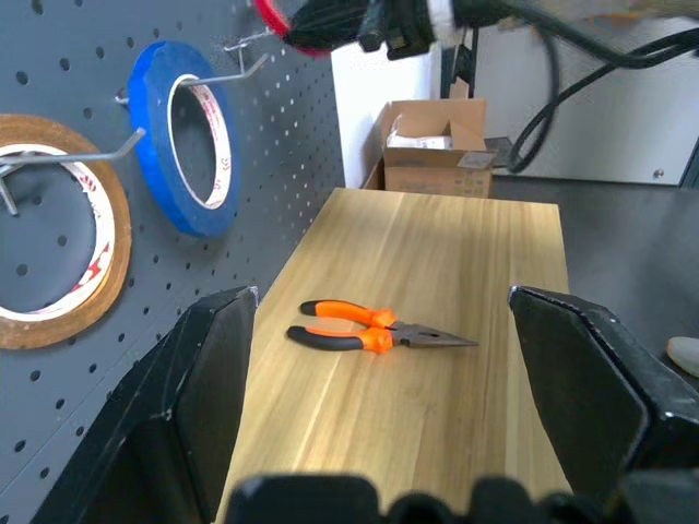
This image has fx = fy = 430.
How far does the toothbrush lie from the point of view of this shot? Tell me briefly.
I don't see the toothbrush anywhere in the frame.
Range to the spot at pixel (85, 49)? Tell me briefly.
The spot at pixel (85, 49) sits about 215 mm away.
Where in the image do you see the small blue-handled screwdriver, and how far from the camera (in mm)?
I can't find the small blue-handled screwdriver in this picture.
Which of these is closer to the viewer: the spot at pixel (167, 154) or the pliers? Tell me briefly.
The spot at pixel (167, 154), I think.
